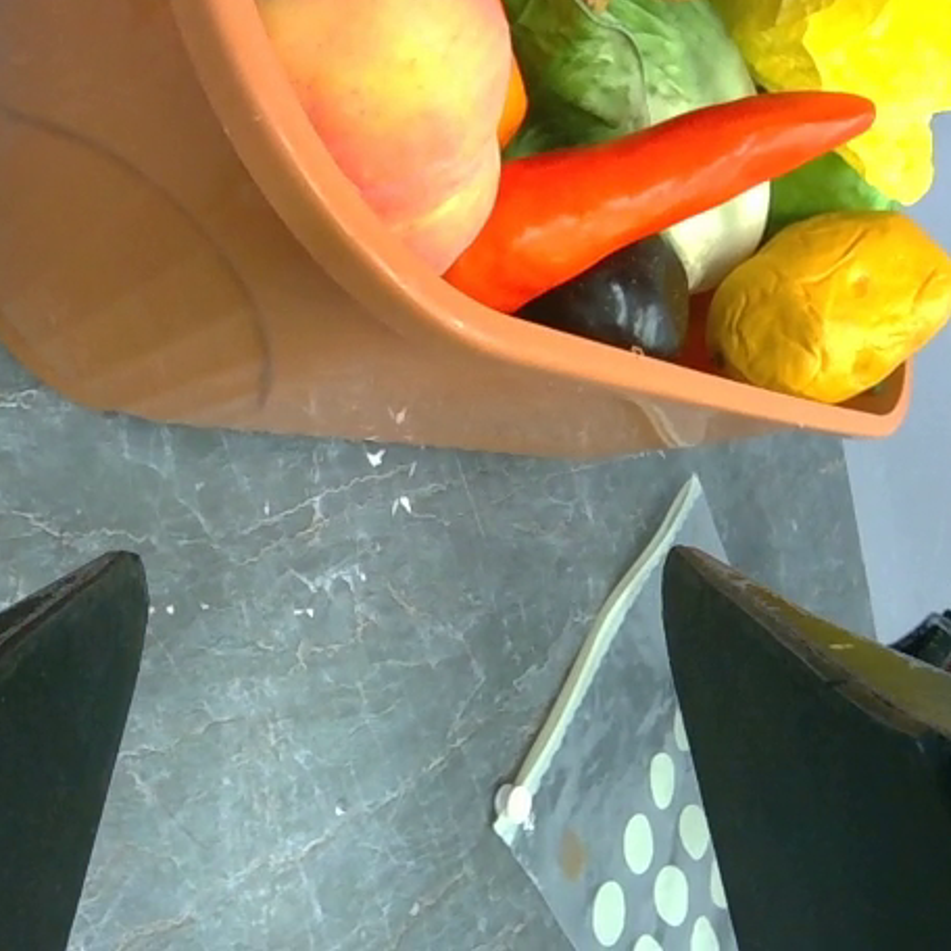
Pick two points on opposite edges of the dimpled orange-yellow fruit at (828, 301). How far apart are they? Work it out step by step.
True size ≈ 6.1 cm
Opposite edges: (772, 238), (891, 372)
Apparent size = √((891 − 772)² + (372 − 238)²) = 179 px
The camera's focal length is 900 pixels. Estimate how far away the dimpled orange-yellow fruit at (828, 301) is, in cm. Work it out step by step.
Depth = focal length × true size / apparent size = 900 × 6.1 / 179 = 30.7 cm
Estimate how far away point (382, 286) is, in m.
0.163
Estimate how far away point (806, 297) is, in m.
0.295
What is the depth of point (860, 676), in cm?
9.0
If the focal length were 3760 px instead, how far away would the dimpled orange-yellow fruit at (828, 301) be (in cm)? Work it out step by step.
Depth = focal length × true size / apparent size = 3760 × 6.1 / 179 = 128.1 cm
